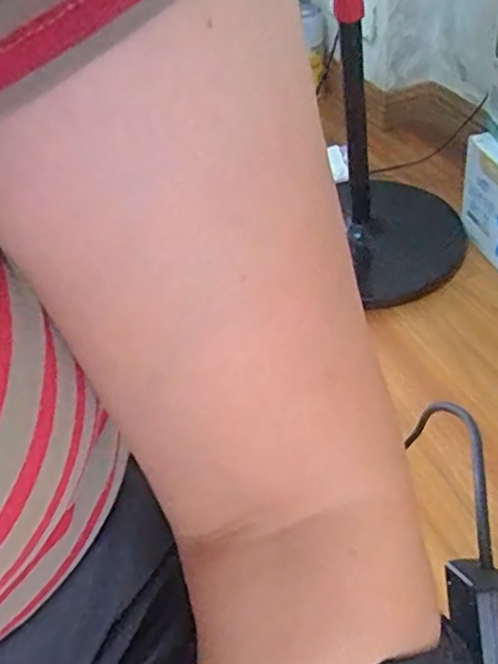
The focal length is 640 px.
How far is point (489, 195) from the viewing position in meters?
1.10

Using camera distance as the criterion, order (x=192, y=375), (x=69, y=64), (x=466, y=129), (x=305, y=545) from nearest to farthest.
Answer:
(x=69, y=64) → (x=192, y=375) → (x=305, y=545) → (x=466, y=129)

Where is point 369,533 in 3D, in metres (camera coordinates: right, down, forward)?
(0.037, 0.061, 0.189)

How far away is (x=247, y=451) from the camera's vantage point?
175 mm

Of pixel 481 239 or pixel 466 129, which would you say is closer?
pixel 481 239

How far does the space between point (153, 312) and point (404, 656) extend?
5.14 inches

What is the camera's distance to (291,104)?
0.17 metres

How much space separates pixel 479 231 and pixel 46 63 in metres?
1.16

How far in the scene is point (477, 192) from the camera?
114.2cm

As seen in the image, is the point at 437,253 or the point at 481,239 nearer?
the point at 481,239

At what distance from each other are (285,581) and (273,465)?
38mm

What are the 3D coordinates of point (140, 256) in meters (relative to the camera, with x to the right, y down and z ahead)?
(-0.023, -0.016, 0.144)

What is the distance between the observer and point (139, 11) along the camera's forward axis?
0.12 m

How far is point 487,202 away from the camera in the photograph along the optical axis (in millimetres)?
1112

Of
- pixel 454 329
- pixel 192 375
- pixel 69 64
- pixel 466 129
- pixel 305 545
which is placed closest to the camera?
pixel 69 64

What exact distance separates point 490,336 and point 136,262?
98.3 centimetres

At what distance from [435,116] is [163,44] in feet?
5.39

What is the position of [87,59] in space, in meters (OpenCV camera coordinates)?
(-0.028, -0.048, 0.119)

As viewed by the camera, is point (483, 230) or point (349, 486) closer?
point (349, 486)

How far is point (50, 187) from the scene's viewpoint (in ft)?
0.45

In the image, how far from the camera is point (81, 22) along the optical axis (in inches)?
4.60

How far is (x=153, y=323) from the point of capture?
0.506ft

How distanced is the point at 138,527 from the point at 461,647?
0.14 meters
